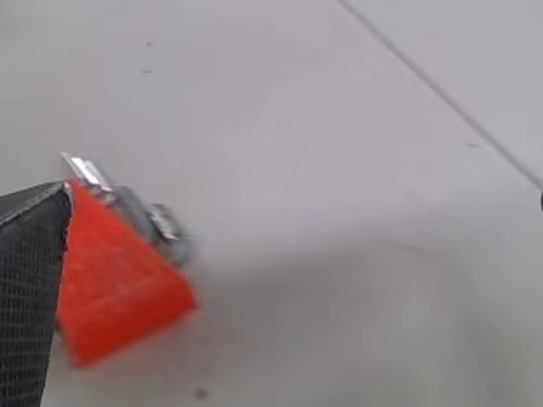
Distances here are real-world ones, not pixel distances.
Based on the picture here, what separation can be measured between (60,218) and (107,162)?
8.4 cm

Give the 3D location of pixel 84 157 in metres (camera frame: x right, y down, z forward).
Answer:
(-0.049, -0.012, 0.176)

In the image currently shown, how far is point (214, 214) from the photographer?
17.0cm

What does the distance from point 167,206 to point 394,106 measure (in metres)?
0.08

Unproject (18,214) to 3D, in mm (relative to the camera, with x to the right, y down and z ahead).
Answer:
(-30, 1, 80)

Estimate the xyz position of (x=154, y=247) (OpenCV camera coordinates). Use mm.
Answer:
(-27, 10, 159)

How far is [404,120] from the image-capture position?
207 mm

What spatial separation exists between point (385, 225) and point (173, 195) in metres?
0.05

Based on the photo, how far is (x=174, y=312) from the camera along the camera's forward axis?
146 millimetres

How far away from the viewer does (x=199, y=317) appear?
0.486ft

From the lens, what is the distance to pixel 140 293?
142mm

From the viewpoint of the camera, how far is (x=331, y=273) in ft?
0.53

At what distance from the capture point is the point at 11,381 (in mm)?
74

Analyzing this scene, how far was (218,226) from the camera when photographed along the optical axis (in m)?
0.17

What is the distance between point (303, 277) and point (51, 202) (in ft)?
0.26

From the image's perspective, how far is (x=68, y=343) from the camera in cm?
13.4

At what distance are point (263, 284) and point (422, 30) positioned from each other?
129 millimetres

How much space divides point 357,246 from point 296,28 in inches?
3.75
